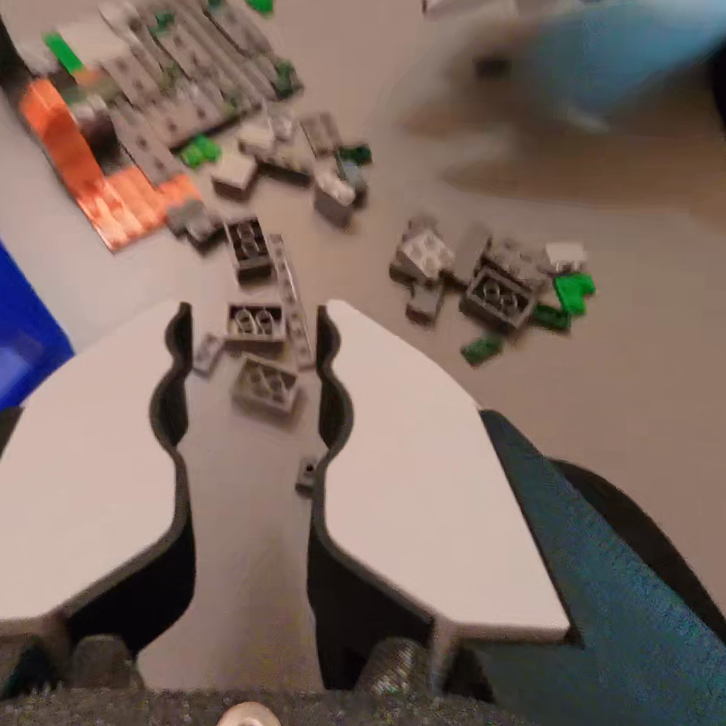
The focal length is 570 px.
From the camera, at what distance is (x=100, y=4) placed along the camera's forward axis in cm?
28.3

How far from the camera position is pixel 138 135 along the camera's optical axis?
0.816 ft

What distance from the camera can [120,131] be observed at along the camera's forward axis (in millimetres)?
251

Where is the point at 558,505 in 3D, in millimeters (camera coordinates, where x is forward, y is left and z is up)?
(84, -25, -19)

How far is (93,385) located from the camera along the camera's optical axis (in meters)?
0.09

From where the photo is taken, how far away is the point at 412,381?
10.3 centimetres

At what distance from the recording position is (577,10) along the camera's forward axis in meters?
0.34

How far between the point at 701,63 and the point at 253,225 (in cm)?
25.9

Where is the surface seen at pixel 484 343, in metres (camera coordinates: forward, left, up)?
(0.245, -0.046, 0.009)

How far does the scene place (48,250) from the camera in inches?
8.92

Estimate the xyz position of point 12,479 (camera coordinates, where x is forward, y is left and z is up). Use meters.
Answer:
(0.071, 0.049, -0.016)

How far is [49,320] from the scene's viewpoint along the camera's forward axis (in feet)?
0.51

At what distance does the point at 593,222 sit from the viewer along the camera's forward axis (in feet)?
0.93
